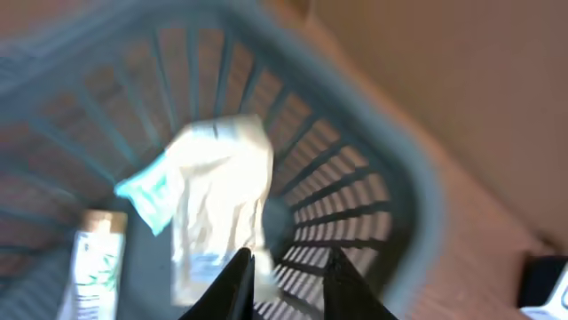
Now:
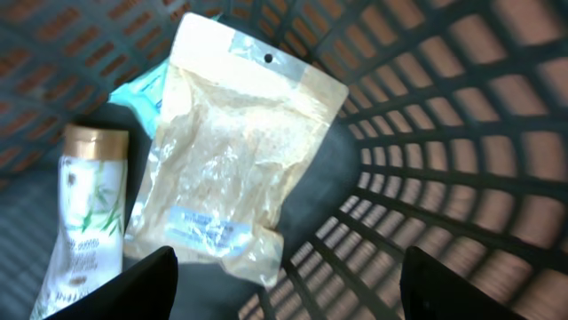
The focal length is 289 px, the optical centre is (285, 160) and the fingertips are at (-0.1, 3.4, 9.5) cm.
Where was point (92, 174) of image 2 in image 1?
[102, 243]
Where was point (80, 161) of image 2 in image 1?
[94, 234]
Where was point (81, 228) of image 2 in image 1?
[89, 284]
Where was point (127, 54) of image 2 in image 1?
[127, 157]
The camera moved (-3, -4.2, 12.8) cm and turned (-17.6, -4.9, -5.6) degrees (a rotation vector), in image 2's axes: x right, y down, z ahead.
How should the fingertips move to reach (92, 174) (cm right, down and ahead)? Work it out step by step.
In image 1: (102, 243)
Lens distortion: small
With the camera's turn undone = (102, 243) rotated by (17.6, 4.9, 5.6) degrees = (137, 135)
Disparity in x = 137 − 92 = 45 px
Pixels from centre = 137 − 285 = -148 px
Depth = (focal length × move right − pixels from centre × move ahead) ÷ disparity = (289 × (-3) − (-148) × 12.8) ÷ 45 = (-867 − (-1894.4)) ÷ 45 = 1027.4 ÷ 45 = 22.8 cm
Right of the camera = (x − centre x) × depth ÷ focal length = (92 − 285) × 22.8 ÷ 289 = -15.2 cm
Down from the camera = (y − centre y) × depth ÷ focal length = (174 − 160) × 22.8 ÷ 289 = 1.1 cm
Offset = (right, down, depth) − fingertips = (-15.2, 1.1, 22.8) − (-0.1, 3.4, 9.5) = (-15.1, -2.3, 13.3) cm
Between the fingers? no
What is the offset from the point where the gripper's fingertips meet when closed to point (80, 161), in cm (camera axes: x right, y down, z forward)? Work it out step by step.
In image 1: (94, 234)
Lens distortion: small
With the camera's turn undone = (94, 234) rotated by (17.6, 4.9, 5.6) degrees = (129, 126)
Disparity in x = 129 − 80 = 49 px
Pixels from centre = 129 − 285 = -156 px
Depth = (focal length × move right − pixels from centre × move ahead) ÷ disparity = (289 × (-3) − (-156) × 12.8) ÷ 49 = (-867 − (-1996.8)) ÷ 49 = 1129.8 ÷ 49 = 23.1 cm
Right of the camera ≈ -16.6 cm
Down from the camera ≈ 0.1 cm
Offset = (right, down, depth) − fingertips = (-16.6, 0.1, 23.1) − (-0.1, 3.4, 9.5) = (-16.5, -3.3, 13.6) cm
Between the fingers? no
